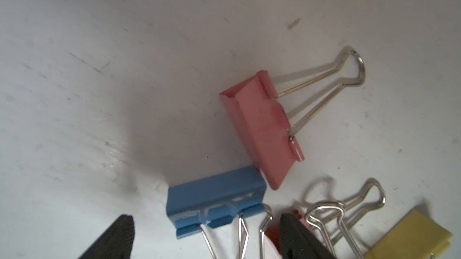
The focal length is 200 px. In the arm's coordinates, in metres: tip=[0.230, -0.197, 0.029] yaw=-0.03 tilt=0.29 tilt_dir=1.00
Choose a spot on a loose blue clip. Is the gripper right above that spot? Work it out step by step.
Loose blue clip: at (215, 200)
Going straight down, the gripper lands at: (205, 212)
Offset right in the picture: about 0.005 m
Offset up in the picture: about 0.005 m
Picture right, in the arm's axes = (cos(yaw), sin(yaw)) = (cos(-0.03), sin(-0.03)) = (1.000, -0.030)
Picture up, in the arm's axes = (-sin(yaw), cos(yaw)) = (0.030, 1.000)
Move = offset right * picture right + offset up * picture up = 0.005 * (1.000, -0.030) + 0.005 * (0.030, 1.000) = (0.005, 0.005) m
New position = tip + move = (0.230, -0.197) + (0.005, 0.005) = (0.235, -0.192) m
Length of the move = sqrt(0.005^2 + 0.005^2) = 0.007 m
Lined up (within 0.02 m)? 0.007 < 0.02, so yes
